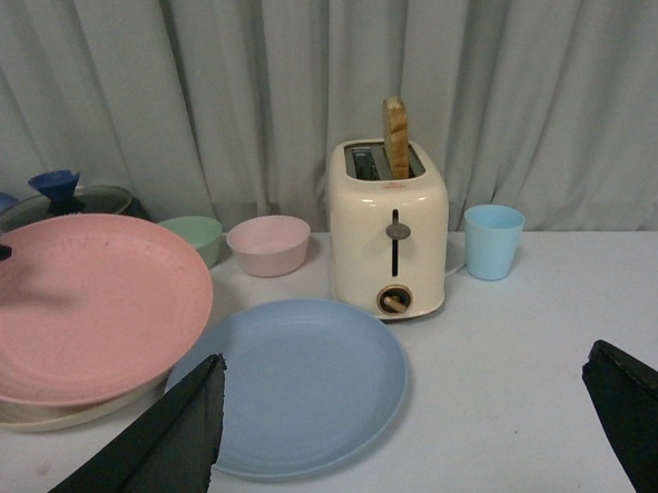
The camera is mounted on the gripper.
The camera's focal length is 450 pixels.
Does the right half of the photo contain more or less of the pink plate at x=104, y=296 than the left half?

less

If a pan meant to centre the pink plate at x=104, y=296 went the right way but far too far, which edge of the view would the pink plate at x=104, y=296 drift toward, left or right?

right

